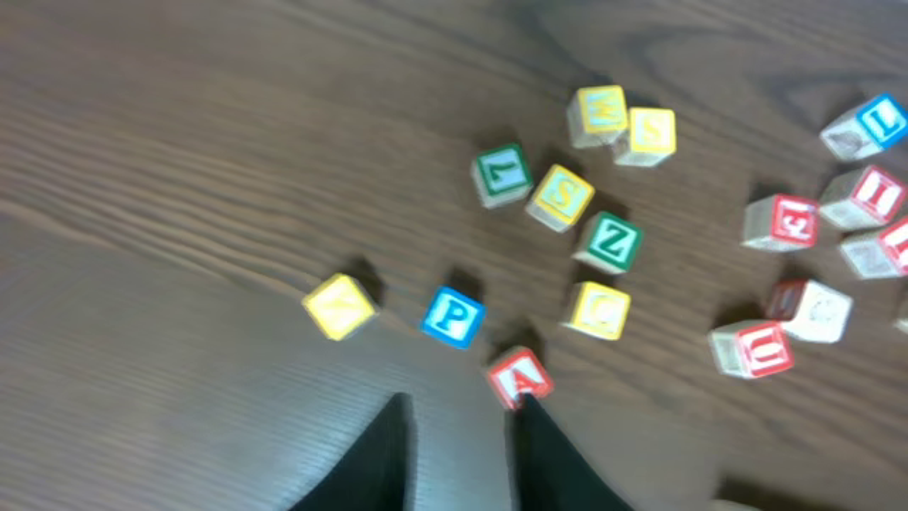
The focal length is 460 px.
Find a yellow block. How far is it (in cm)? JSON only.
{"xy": [650, 119], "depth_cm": 30.5}
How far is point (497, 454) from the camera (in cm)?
30.5
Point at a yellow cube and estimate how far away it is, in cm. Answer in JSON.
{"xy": [338, 304], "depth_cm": 28.4}
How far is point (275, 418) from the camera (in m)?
0.304
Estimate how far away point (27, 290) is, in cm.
31.0
